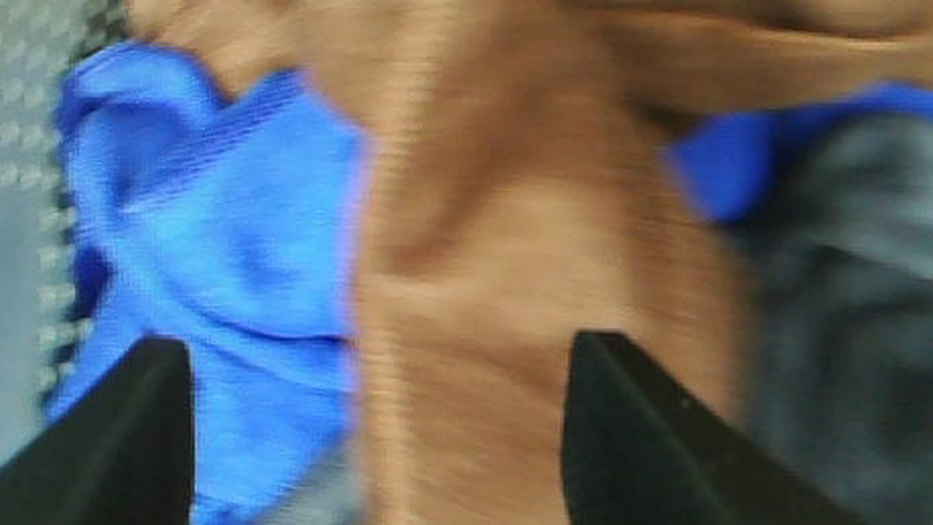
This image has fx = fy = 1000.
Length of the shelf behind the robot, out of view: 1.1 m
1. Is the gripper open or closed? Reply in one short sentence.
The gripper is open.
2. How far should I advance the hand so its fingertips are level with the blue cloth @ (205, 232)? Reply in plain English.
The blue cloth @ (205, 232) lies ahead of the gripper tips, along the gripper axis, by 120 millimetres.
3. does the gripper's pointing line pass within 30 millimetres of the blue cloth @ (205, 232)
No.
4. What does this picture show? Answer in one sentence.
It is a blurry close-up of crumpled brown, blue and dark grey fabric, with two dark gripper fingers reaching in from the bottom edge.
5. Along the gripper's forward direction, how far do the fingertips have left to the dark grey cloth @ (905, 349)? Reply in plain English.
In the gripper's forward direction, the gap from the tips to the dark grey cloth @ (905, 349) measures 92 millimetres.
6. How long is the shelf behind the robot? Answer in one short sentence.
The shelf behind the robot is 1.1 m long.
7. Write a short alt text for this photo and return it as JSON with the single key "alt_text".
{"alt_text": "Wrist-camera view of two dark gripper fingers over rumpled brown, blue and dark grey fabric"}
